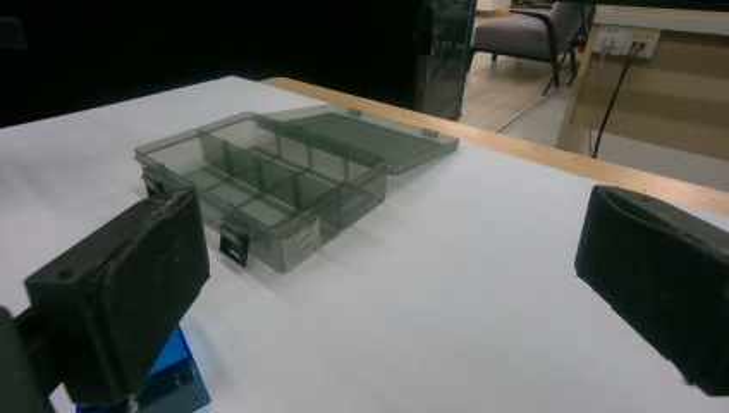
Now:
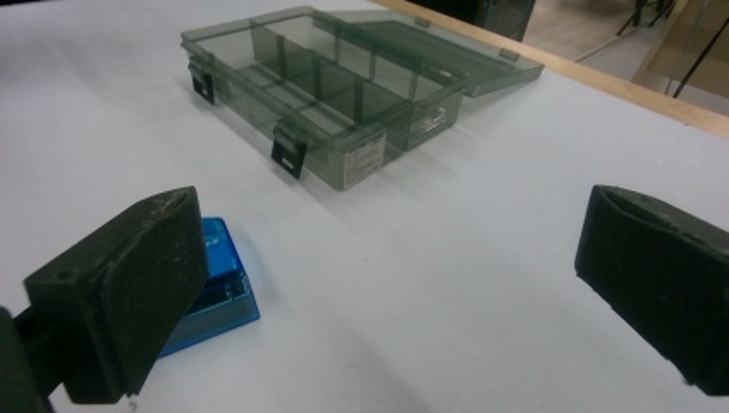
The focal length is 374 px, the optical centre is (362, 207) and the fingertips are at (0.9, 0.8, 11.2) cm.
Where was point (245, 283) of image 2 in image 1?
[193, 370]
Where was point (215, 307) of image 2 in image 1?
[166, 396]
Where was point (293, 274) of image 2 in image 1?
[240, 356]
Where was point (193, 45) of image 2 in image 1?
[145, 158]
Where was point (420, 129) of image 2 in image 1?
[351, 210]
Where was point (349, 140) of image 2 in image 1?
[286, 227]
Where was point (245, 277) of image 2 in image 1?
[193, 365]
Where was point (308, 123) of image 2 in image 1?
[248, 217]
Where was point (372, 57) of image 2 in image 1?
[308, 149]
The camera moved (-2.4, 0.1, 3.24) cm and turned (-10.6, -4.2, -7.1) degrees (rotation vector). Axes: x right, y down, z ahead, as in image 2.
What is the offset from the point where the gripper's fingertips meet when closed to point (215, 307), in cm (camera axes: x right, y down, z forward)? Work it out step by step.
Same point in image 1: (166, 396)
Lens distortion: small, but the point shifts too little to triangulate reliably
Depth ≈ 15.5 cm
Right of the camera = (x − centre x) × depth / focal length = (215 − 362) × 15.5 / 374 = -6.1 cm
Down from the camera = (y − centre y) × depth / focal length = (307 − 207) × 15.5 / 374 = 4.1 cm
Offset = (right, down, depth) − fingertips = (-6.1, 4.1, 15.5) − (0.9, 0.8, 11.2) = (-7.0, 3.3, 4.3) cm
Between the fingers? no
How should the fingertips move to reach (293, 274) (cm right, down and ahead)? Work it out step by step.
Same point in image 1: (240, 356)
Lens distortion: small
Corrected for the turn = (240, 356) rotated by (10.6, 4.2, 7.1) degrees = (263, 265)
Parallax in x = 263 − 293 = -30 px
Pixels from centre = 263 − 362 = -99 px
Depth = (focal length × move right − pixels from centre × move ahead) / parallax = (374 × (-2.4) − (-99) × 3.24) / (-30) = (-897.6 − (-320.76)) / (-30) = -576.84 / (-30) = 19.2 cm
Right of the camera = (x − centre x) × depth / focal length = (293 − 362) × 19.2 / 374 = -3.5 cm
Down from the camera = (y − centre y) × depth / focal length = (274 − 207) × 19.2 / 374 = 3.4 cm
Offset = (right, down, depth) − fingertips = (-3.5, 3.4, 19.2) − (0.9, 0.8, 11.2) = (-4.4, 2.6, 8.0) cm
Between the fingers? no
